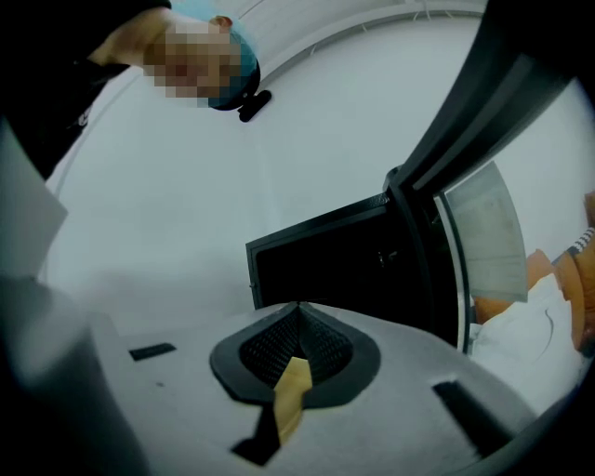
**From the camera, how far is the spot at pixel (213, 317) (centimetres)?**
I'd say 49.3 cm.

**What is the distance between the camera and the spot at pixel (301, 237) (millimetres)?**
The depth is 281 mm.

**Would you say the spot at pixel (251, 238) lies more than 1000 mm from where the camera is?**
No.

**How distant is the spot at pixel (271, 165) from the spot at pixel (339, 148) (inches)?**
Roughly 16.8 in in a straight line.

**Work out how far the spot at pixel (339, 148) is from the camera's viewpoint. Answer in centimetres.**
About 61.2 cm from the camera.

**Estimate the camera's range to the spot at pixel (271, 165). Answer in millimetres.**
Close to 824 mm.

